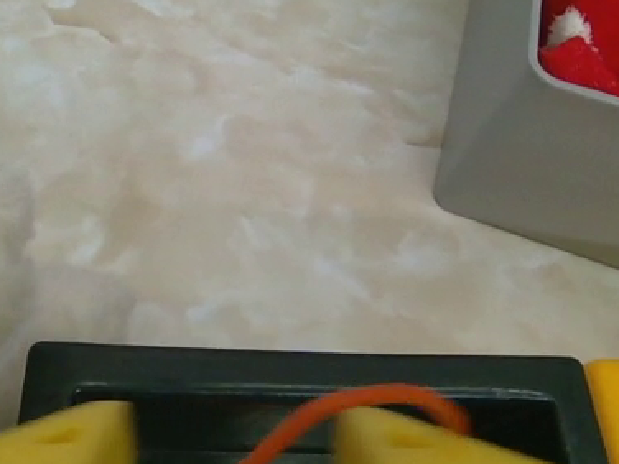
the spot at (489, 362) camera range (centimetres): 14.8
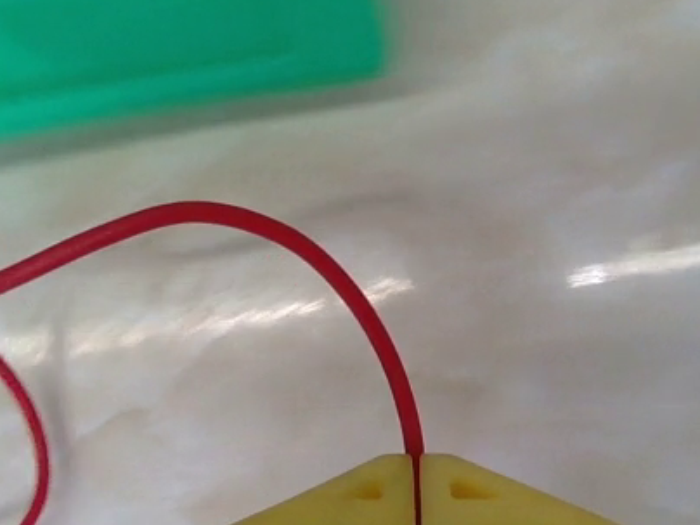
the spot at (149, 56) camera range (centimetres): 11.0
